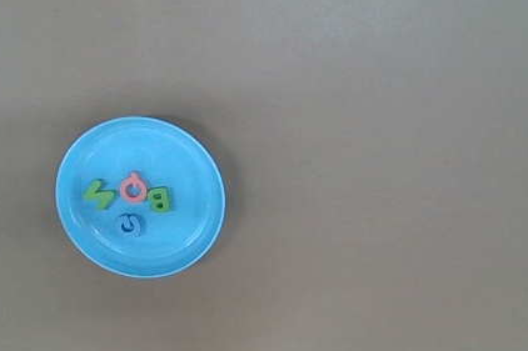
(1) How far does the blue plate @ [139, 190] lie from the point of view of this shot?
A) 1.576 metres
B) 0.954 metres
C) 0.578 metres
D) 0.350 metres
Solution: C) 0.578 metres
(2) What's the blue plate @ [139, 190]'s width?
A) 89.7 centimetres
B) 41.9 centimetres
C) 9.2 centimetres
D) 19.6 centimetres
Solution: D) 19.6 centimetres
